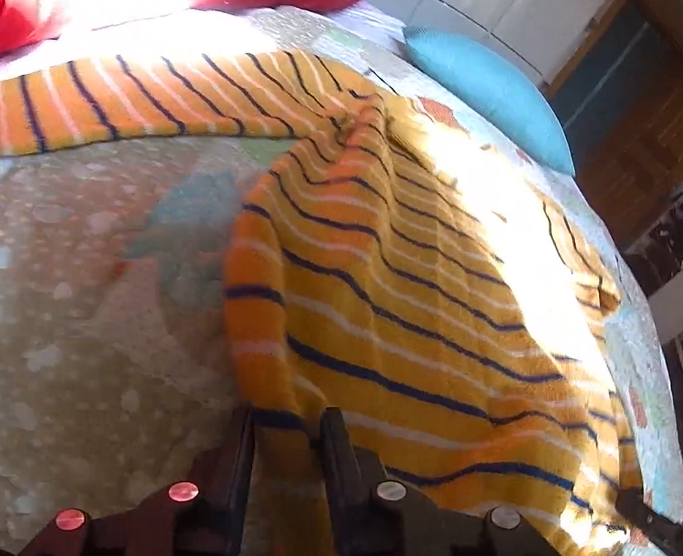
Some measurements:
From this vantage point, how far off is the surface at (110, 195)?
15.3 cm

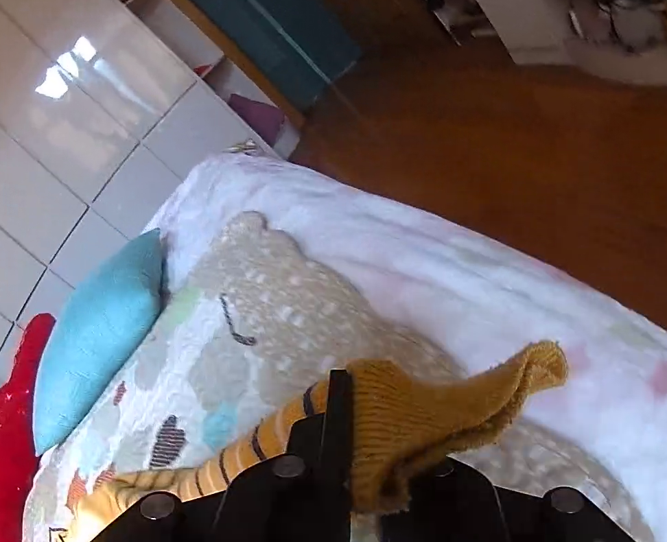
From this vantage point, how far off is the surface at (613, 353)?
19.1 cm

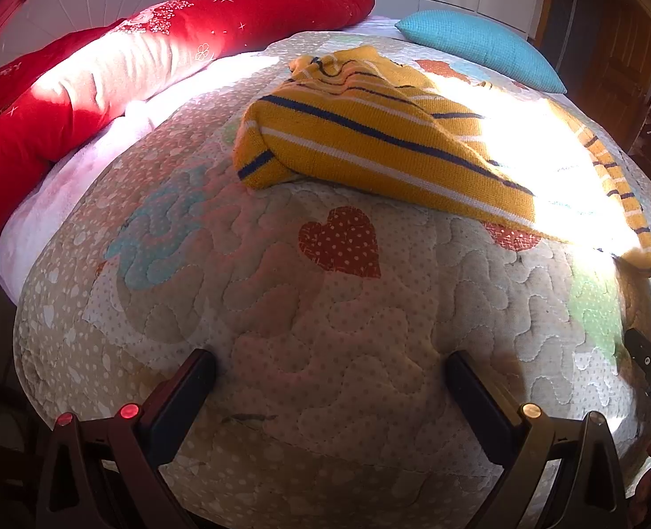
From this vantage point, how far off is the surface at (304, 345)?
10.2 cm

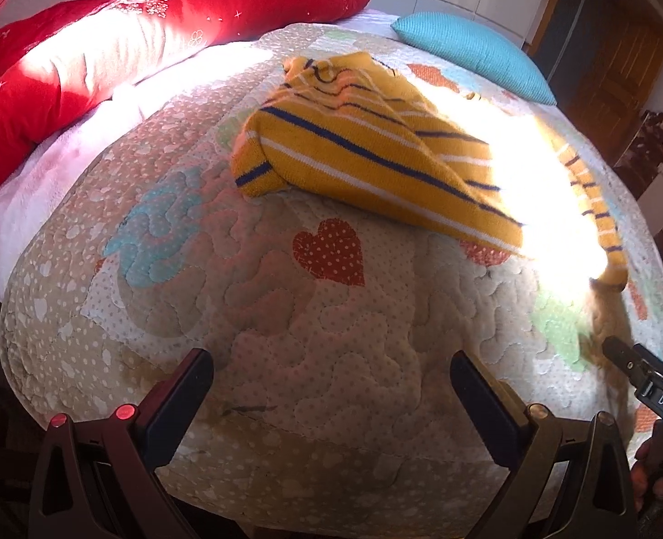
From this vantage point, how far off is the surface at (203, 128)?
20.6 cm

